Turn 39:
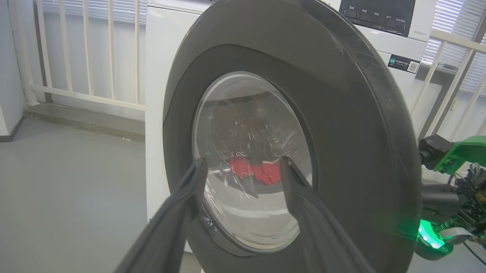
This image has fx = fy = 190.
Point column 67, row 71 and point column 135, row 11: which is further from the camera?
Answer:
point column 67, row 71
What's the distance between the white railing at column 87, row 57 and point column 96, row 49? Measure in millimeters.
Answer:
81 mm
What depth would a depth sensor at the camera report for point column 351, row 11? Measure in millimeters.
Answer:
344 mm
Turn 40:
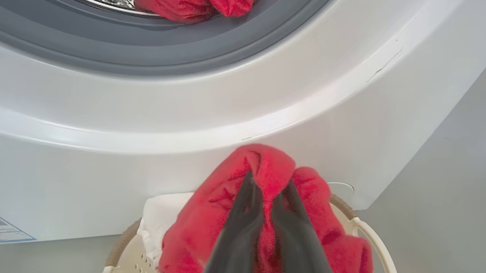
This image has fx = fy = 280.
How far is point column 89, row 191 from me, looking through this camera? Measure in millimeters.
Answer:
320 mm
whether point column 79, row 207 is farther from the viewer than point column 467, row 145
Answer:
nope
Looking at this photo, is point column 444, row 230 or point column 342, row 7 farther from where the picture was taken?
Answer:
point column 444, row 230
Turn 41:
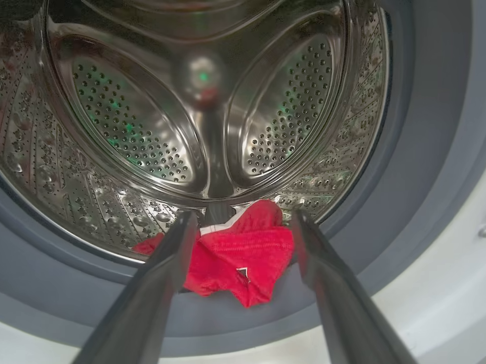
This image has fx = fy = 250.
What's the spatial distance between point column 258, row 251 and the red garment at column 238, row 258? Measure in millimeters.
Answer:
18 mm
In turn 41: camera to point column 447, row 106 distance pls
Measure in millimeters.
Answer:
104 mm
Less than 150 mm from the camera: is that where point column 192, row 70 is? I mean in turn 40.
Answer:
nope
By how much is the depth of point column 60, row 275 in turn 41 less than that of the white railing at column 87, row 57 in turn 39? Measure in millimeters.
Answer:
1017 mm
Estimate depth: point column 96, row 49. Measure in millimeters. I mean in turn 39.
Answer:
1201 mm
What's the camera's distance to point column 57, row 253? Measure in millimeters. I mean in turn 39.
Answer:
526 mm
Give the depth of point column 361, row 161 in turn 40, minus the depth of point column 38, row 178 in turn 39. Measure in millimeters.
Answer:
-468 mm
